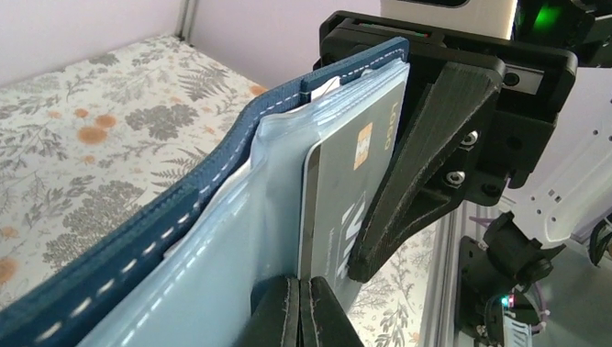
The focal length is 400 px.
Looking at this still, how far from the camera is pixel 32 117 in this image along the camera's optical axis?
1.828 feet

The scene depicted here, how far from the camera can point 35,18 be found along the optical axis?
0.571 metres

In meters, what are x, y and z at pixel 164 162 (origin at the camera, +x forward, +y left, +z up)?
(0.592, 0.214, 0.016)

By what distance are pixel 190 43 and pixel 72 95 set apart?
15.47 inches

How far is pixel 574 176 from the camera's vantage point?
1.569ft

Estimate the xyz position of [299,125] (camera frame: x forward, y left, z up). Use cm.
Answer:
(8.2, 0.1, 1.0)

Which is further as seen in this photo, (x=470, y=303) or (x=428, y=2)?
(x=470, y=303)

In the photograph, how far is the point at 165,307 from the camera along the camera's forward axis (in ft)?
0.200

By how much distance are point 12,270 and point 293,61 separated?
663 millimetres

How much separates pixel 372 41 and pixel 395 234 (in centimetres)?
7.4

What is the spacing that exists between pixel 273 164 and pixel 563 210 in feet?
1.722

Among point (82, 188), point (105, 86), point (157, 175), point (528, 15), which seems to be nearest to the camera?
point (528, 15)

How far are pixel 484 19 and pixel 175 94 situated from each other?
66.4 cm

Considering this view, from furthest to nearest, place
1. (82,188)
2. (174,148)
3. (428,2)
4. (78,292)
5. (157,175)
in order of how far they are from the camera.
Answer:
(174,148), (157,175), (82,188), (428,2), (78,292)

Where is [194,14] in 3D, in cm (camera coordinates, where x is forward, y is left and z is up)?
(91.1, 26.3, 37.6)

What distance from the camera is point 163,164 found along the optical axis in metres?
0.589

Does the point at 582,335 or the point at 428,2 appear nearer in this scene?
the point at 428,2

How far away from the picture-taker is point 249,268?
0.273 feet

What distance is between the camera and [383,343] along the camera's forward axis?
508 mm

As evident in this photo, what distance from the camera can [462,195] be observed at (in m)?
0.169

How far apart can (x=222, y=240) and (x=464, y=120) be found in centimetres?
9.6

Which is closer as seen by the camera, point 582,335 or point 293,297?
point 293,297

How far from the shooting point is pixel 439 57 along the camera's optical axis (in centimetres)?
14.5
